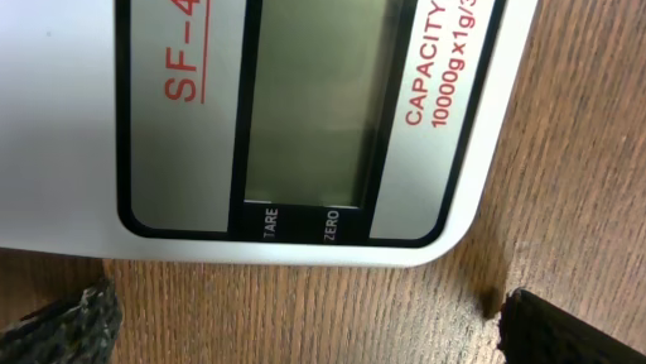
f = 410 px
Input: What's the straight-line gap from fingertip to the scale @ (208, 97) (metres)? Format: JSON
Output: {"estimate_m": 0.058}
